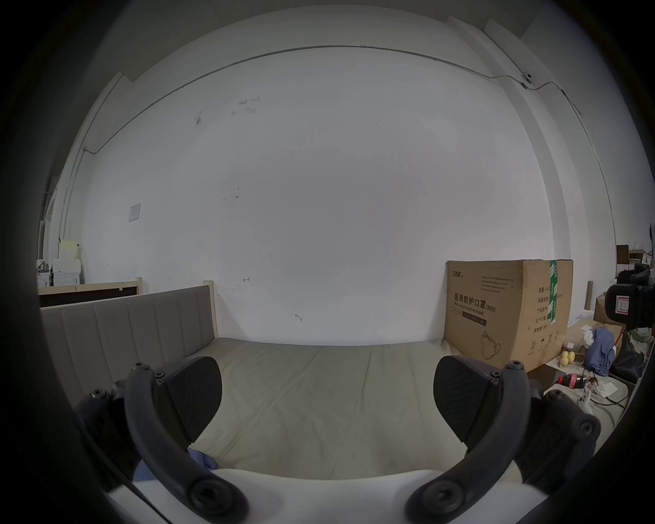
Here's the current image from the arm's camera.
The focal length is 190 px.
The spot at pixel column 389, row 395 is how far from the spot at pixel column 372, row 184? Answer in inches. 43.5 inches
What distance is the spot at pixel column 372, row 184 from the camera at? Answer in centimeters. 110.5 centimeters
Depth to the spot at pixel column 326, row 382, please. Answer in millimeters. 695 millimeters
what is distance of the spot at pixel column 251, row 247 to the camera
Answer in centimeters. 115.0 centimeters
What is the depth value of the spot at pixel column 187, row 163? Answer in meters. 1.181 meters
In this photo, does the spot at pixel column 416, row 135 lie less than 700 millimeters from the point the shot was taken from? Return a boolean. false
